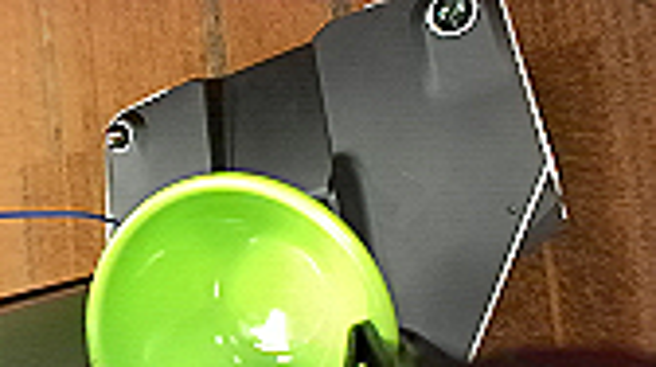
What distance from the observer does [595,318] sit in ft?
1.86

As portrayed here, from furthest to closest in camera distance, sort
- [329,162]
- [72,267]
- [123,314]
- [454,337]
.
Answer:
[72,267]
[329,162]
[454,337]
[123,314]

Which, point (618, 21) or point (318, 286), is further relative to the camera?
point (618, 21)

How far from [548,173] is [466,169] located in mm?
77

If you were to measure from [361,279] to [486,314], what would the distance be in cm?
28.8

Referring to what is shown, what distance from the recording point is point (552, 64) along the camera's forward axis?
0.60 m

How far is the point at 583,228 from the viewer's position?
0.58 m

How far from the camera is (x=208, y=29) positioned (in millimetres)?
897

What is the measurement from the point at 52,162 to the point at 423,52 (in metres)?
1.20

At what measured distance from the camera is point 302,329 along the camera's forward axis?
0.482ft

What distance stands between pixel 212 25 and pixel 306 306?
916mm

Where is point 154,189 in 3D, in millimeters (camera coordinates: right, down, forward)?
(-278, 10, 567)

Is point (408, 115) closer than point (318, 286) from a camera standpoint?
No

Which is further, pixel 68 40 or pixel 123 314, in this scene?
pixel 68 40

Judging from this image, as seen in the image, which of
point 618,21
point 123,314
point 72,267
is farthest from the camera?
point 72,267

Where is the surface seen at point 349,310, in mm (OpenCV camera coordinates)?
(8, 48, 134)

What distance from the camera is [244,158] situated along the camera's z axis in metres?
0.55

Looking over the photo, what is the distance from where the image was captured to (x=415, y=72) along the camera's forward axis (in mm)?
416

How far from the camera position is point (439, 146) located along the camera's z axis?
0.40 metres

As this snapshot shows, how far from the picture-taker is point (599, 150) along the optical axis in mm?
573

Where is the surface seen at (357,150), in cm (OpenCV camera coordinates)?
(3.7, -4.0, 42.8)

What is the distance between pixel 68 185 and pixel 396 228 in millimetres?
1105

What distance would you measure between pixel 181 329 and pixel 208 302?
1.5cm
